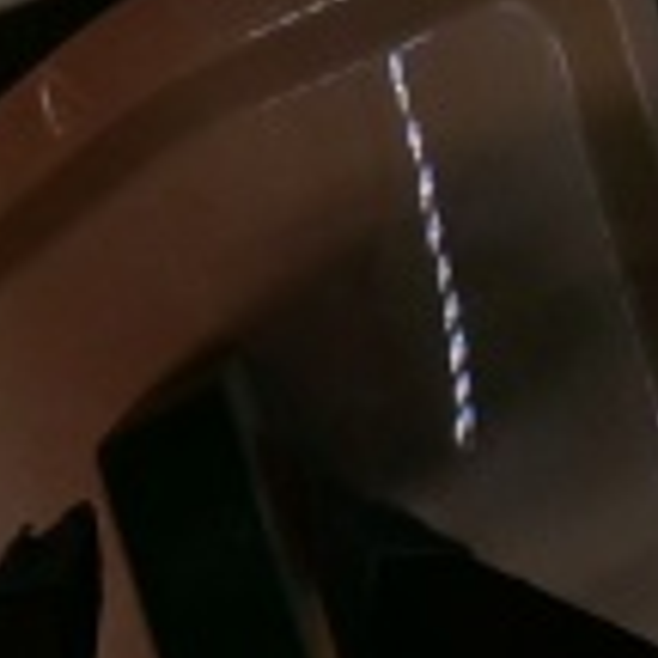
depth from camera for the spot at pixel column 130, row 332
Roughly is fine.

0.17 meters

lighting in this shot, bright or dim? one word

Dim

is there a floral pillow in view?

No, there's no floral pillow here.

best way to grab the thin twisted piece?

Pinch across its narrow width

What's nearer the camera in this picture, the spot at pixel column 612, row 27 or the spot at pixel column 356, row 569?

The spot at pixel column 356, row 569

